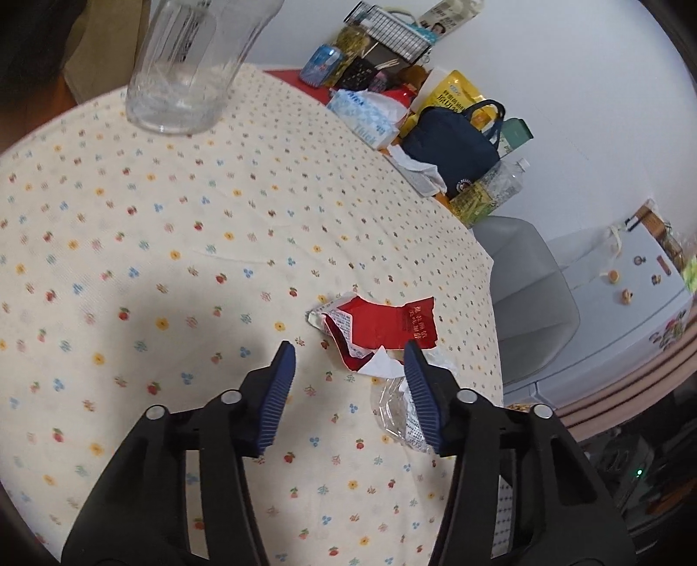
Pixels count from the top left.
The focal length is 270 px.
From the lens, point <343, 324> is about nineteen centimetres away.
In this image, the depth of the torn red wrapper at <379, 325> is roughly twenty-two centimetres.
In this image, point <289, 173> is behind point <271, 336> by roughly ten centimetres.
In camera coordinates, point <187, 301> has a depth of fifteen centimetres.
